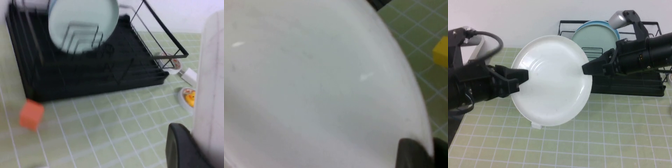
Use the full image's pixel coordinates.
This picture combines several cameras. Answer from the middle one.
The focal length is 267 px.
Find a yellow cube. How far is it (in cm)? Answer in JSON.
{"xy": [446, 53], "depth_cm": 43.1}
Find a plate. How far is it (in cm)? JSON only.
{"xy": [298, 84], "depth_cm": 15.4}
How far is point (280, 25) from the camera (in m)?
0.146
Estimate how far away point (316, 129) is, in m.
0.158
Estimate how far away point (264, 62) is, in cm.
16.2
